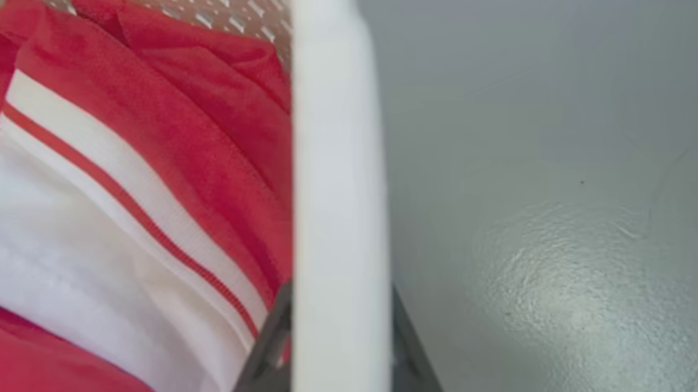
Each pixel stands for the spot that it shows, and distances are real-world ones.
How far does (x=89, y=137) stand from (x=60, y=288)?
4.8 centimetres

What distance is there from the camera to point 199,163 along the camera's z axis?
0.188 meters

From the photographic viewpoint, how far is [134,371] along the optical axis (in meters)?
0.169

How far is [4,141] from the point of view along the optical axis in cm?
17.5

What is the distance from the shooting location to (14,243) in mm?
168

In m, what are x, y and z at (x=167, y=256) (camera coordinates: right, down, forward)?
(-0.056, 0.019, 0.175)

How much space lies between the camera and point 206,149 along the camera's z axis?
0.190 m

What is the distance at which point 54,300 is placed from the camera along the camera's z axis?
0.168 meters

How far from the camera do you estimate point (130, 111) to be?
186mm

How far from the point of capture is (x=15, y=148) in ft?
0.576

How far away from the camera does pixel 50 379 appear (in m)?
0.148

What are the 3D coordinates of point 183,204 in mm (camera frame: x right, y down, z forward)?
(-52, 3, 178)

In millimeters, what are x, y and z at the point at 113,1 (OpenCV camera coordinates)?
(-80, -66, 197)

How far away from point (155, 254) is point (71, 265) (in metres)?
0.026
